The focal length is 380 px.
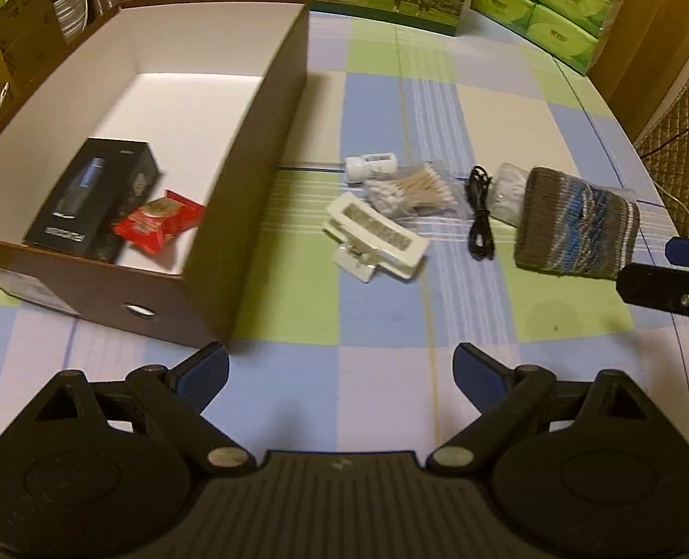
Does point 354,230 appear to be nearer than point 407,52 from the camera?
Yes

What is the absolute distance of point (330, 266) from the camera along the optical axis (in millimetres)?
311

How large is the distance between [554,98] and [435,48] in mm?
196

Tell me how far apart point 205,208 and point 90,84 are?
1.051 ft

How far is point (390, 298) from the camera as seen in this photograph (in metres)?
0.301

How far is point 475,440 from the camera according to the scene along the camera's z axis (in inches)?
2.61

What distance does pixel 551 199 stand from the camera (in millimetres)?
295

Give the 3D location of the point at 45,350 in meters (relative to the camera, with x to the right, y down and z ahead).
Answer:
(-0.248, 0.064, 0.245)

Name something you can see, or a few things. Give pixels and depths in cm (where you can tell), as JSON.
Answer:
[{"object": "coiled black cable", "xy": [481, 215]}, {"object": "white plastic clip", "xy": [377, 239], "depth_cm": 29.4}, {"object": "black carton", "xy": [89, 195], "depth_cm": 26.6}, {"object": "red snack packet", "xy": [158, 223], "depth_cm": 27.4}]

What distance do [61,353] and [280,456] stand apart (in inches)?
11.26

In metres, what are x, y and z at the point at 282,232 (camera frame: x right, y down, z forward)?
(-0.053, -0.040, 0.323)

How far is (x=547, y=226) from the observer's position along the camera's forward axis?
0.983 feet

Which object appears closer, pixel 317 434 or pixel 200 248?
pixel 200 248

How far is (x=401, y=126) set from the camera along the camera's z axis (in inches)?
15.59

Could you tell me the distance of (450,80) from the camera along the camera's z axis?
45.1 cm

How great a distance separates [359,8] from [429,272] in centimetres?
46.6

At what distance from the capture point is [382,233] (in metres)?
0.299
